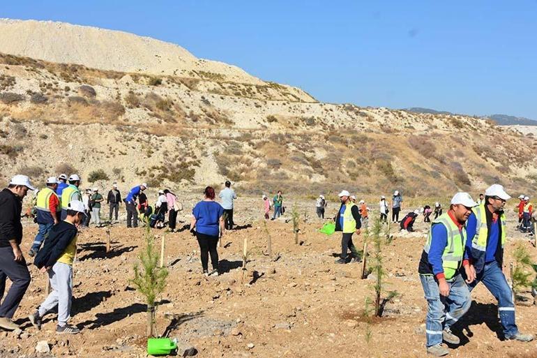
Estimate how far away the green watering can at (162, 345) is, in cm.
584.0
